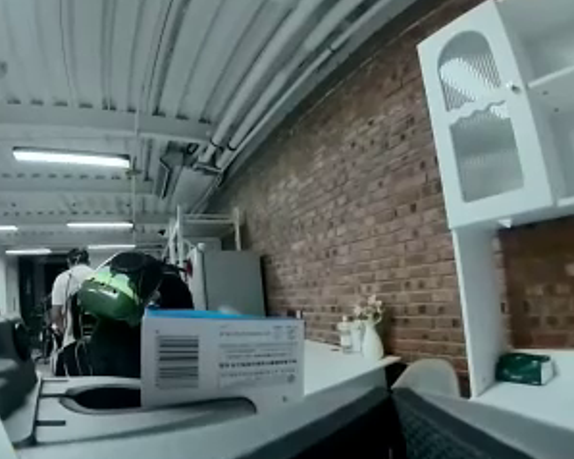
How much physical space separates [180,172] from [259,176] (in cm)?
136.8

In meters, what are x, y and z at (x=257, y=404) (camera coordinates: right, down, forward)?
(-0.021, 0.092, 0.148)

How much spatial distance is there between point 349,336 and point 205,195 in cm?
341.9

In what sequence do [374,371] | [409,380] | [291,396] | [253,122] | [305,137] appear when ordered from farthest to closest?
[253,122] → [305,137] → [374,371] → [409,380] → [291,396]

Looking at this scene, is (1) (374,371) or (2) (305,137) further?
(2) (305,137)

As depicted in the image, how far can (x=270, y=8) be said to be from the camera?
1.79 meters

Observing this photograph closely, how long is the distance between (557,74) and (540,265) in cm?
62.1

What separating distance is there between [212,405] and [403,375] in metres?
1.22

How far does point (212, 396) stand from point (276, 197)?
244.0 cm

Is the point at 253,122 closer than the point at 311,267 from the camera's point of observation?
No

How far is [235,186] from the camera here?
3.59 m

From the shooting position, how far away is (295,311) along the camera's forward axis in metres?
2.26

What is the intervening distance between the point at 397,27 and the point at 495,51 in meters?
0.99

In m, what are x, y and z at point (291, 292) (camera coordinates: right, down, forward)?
(0.026, 0.487, 2.305)

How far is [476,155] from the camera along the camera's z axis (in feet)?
2.19

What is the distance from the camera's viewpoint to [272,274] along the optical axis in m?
2.62

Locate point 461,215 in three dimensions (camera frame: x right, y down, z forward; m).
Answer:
(0.469, -0.045, 0.699)

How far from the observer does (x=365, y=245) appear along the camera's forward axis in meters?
1.54

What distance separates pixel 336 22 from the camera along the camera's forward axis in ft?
4.76

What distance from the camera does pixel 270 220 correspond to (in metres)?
2.66

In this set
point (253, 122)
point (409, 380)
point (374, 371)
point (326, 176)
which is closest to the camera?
point (409, 380)

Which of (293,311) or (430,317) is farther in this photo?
(293,311)

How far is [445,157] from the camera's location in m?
0.75
